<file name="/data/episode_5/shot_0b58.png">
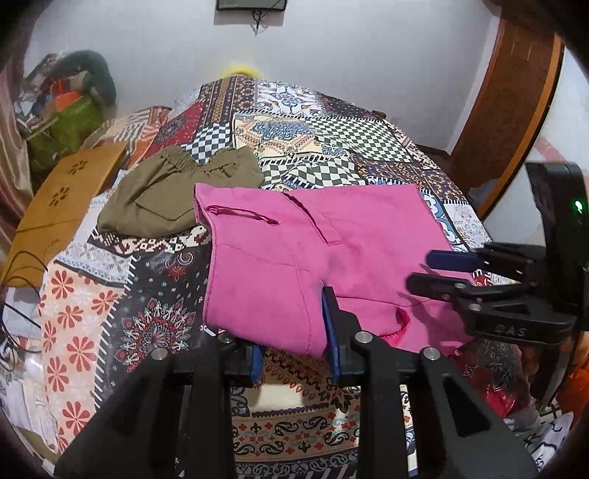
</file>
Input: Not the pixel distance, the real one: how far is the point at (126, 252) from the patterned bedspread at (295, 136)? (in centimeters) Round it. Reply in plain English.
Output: The actual distance between the point at (126, 252) and the patterned bedspread at (295, 136) is close to 36 centimetres.
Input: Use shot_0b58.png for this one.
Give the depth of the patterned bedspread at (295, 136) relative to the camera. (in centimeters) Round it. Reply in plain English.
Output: The patterned bedspread at (295, 136) sits 42 centimetres from the camera.
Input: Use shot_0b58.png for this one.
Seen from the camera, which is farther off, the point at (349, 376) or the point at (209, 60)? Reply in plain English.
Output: Comparing the point at (209, 60) and the point at (349, 376), the more distant object is the point at (209, 60).
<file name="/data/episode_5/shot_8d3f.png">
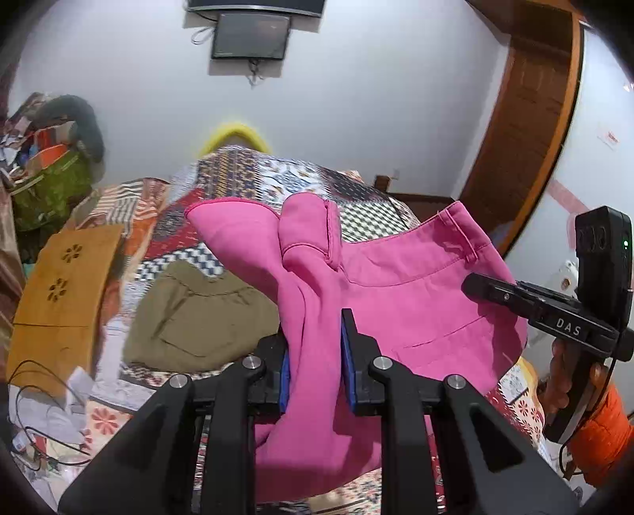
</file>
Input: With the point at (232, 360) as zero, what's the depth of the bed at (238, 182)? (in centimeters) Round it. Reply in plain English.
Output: The depth of the bed at (238, 182) minus the depth of the point at (232, 360) comes out to 32 centimetres.
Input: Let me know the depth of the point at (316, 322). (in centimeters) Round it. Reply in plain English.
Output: In camera coordinates, the point at (316, 322) has a depth of 11 centimetres.
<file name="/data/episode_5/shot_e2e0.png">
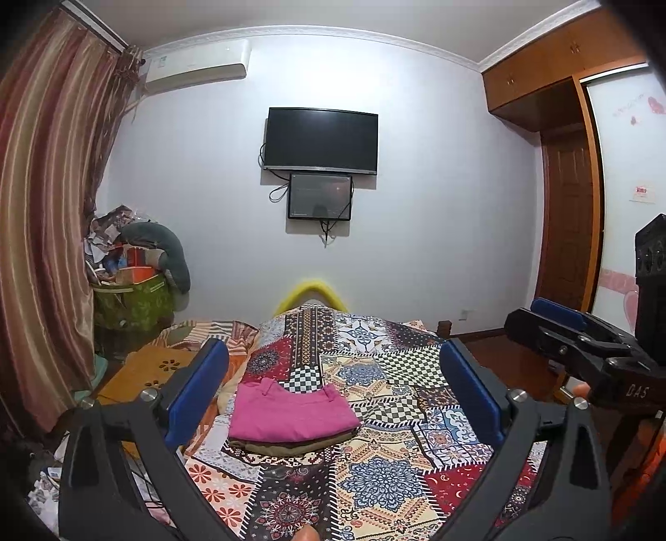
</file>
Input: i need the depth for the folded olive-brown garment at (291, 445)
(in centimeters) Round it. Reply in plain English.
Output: The folded olive-brown garment at (291, 445) is at a depth of 40 centimetres.
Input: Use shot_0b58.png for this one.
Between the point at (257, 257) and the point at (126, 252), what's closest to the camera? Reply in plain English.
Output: Of the point at (257, 257) and the point at (126, 252), nearest the camera position is the point at (257, 257).
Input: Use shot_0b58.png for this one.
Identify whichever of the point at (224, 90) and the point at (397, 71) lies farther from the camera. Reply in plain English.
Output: In terms of distance to the camera, between the point at (224, 90) and the point at (397, 71) the larger belongs to the point at (397, 71).
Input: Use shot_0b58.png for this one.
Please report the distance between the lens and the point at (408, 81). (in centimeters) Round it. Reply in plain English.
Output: The point at (408, 81) sits 132 centimetres from the camera.
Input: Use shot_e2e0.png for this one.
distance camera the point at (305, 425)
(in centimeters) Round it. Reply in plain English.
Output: The camera is separated from the point at (305, 425) by 42 centimetres.
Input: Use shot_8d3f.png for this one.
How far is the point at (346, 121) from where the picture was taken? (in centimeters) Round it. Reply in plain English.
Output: The depth of the point at (346, 121) is 143 centimetres.
